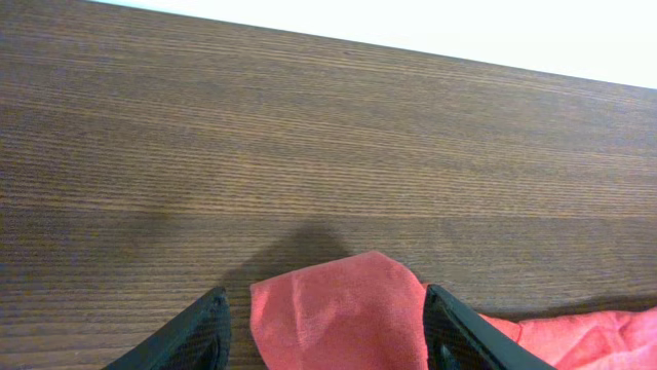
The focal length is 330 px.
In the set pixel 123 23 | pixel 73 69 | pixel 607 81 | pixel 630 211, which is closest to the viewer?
pixel 73 69

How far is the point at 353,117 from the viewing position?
0.236 m

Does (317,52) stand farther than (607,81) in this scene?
No

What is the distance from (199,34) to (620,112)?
1.263 feet

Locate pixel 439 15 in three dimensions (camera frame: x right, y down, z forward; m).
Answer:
(0.084, -0.129, 0.251)

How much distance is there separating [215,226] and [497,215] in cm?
18.9

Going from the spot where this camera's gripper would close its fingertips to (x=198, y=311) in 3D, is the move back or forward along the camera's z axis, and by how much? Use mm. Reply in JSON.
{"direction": "back", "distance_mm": 19}

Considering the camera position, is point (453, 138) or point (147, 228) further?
point (453, 138)

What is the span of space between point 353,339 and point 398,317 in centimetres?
2.3

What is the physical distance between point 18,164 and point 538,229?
32.2 cm

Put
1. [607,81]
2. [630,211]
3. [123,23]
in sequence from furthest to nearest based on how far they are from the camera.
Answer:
[607,81] → [630,211] → [123,23]

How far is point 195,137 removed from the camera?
20.1 cm

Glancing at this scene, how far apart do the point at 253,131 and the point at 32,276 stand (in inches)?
5.21

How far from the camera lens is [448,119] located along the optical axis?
0.259 meters

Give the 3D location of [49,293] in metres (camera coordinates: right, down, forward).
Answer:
(-0.130, 0.050, 0.153)

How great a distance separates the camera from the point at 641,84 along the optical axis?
34.6 cm

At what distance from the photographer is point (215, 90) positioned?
217 millimetres

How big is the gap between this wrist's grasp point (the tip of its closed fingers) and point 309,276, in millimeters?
67

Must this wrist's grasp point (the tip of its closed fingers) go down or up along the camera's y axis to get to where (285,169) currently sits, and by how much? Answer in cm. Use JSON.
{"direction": "up", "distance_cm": 4.4}

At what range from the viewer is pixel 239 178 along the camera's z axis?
198 millimetres

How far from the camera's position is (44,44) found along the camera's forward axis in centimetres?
20.0

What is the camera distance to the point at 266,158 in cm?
20.7

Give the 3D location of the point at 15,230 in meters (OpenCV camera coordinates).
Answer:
(-0.151, 0.022, 0.159)

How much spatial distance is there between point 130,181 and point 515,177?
26.1cm

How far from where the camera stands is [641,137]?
313mm

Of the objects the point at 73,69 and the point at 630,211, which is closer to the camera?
the point at 73,69

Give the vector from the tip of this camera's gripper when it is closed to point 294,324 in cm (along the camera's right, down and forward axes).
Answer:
(-1.5, 2.9, 5.6)
